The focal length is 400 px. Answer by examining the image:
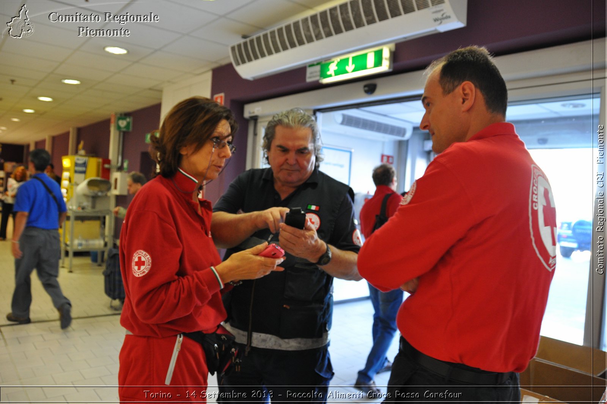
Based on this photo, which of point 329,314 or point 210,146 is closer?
point 210,146

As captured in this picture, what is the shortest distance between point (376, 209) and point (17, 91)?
3.62 meters

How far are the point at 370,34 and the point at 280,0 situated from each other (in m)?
0.89

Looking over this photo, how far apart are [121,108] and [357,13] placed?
722 cm

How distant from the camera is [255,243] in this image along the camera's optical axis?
165cm

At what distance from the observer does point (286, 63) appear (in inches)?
147

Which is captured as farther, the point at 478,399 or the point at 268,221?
the point at 268,221

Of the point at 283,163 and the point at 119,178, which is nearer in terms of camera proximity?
the point at 283,163

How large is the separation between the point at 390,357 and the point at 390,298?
1.07 meters

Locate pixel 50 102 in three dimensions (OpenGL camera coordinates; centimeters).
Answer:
(-432, 169, -691)

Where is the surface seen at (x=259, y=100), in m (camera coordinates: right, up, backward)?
(-0.55, 1.27, -5.07)

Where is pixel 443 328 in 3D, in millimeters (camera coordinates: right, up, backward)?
(360, -324, -1041)

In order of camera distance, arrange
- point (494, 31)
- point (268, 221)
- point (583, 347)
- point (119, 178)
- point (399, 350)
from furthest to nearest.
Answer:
1. point (119, 178)
2. point (494, 31)
3. point (583, 347)
4. point (268, 221)
5. point (399, 350)

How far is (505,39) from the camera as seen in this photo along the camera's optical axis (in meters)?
2.55

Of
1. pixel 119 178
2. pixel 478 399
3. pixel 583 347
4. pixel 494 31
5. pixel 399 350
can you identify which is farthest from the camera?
pixel 119 178

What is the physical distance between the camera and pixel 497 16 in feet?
8.46

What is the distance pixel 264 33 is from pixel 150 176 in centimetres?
277

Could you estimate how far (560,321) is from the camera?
2.67 meters

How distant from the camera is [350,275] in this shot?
1.63 meters

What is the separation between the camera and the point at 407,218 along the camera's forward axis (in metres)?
1.05

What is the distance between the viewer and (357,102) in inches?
152

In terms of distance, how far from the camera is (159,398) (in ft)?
3.99

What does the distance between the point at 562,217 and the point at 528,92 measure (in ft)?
2.78
